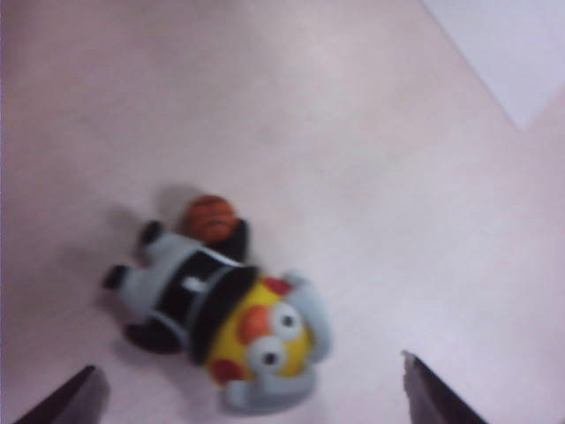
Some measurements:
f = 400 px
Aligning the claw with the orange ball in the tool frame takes one centimetre to the left and two centimetres up.
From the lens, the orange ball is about eleven centimetres away.
